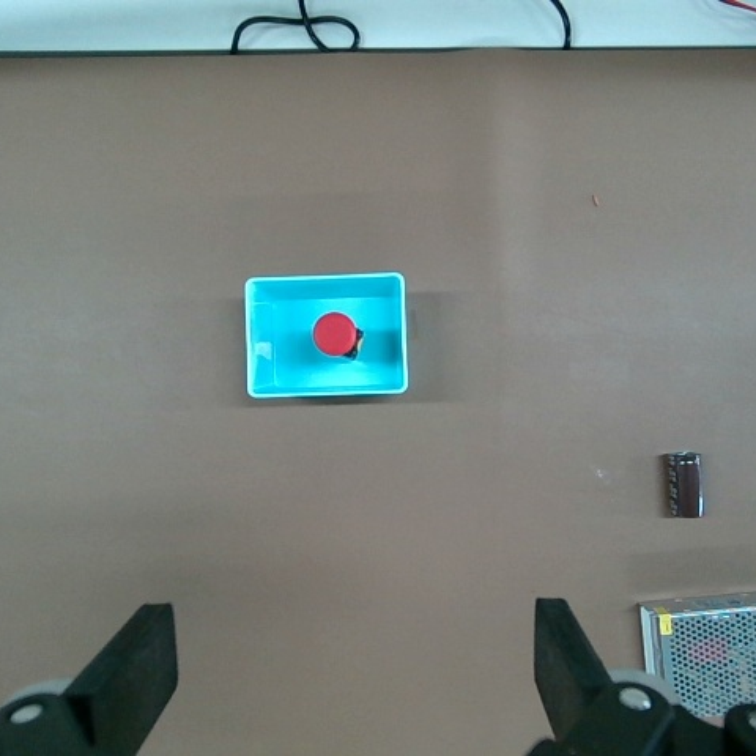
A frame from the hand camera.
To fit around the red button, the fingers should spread 4.3 cm.
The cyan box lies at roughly 59.4 cm from the camera.
